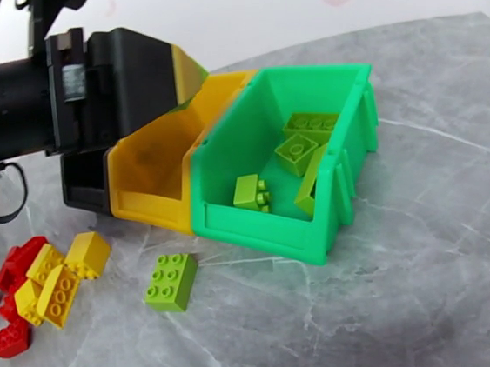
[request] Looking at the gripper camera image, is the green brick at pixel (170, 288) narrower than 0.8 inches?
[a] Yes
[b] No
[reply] [b] No
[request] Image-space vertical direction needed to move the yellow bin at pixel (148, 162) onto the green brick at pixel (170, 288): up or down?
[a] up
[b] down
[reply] [b] down
